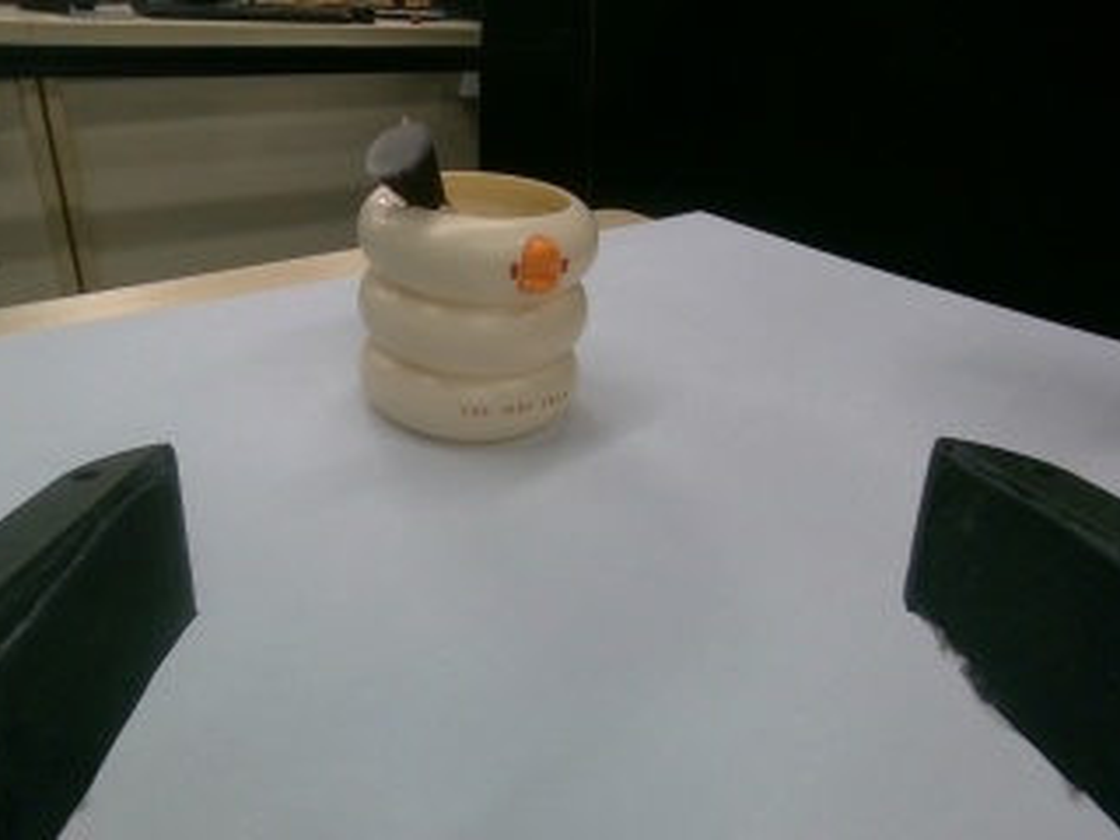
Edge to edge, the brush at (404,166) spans twenty-three millimetres.
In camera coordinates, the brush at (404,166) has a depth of two hundred eighty-two millimetres.
